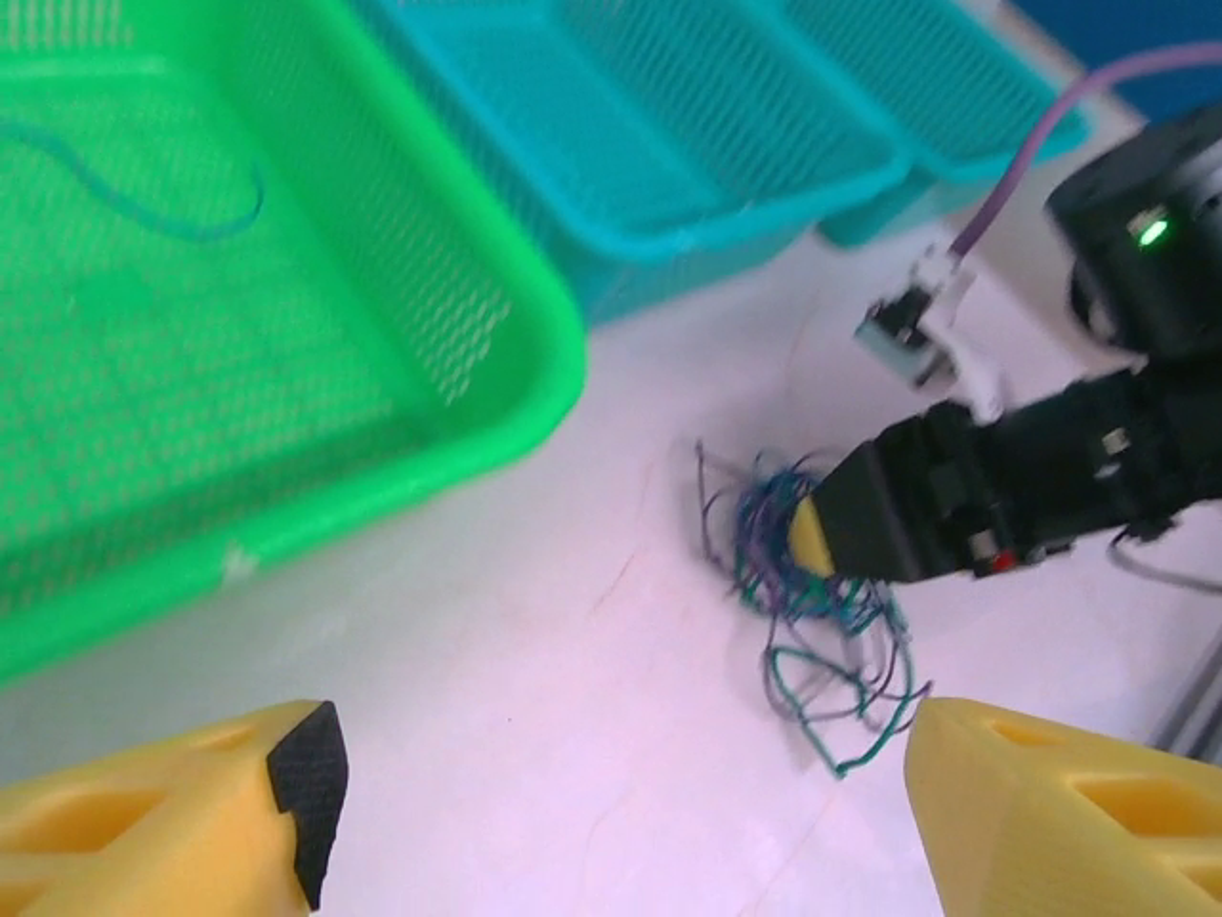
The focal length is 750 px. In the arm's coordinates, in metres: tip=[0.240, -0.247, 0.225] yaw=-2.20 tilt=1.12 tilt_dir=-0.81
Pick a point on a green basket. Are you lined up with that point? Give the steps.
Green basket: pixel (281, 325)
Going straight down, the gripper lands at: (407, 908)
Error right in the picture ≈ -0.097 m
Error up in the picture ≈ 0.232 m
Picture right, in the arm's axes = (cos(yaw), sin(yaw)) = (cos(-2.20), sin(-2.20)) = (-0.589, -0.808)
Picture up, in the arm's axes = (-sin(yaw), cos(yaw)) = (0.808, -0.589)
Move = error right × picture right + error up × picture up = -0.097 × (-0.589, -0.808) + 0.232 × (0.808, -0.589) = (0.245, -0.058) m
Goal = tip + move = (0.240, -0.247) + (0.245, -0.058) = (0.485, -0.305) m
Distance to move = √(0.245² + (-0.058)²) = 0.252 m
Lined up (within 0.02 m)? 0.252 ≥ 0.02, so no
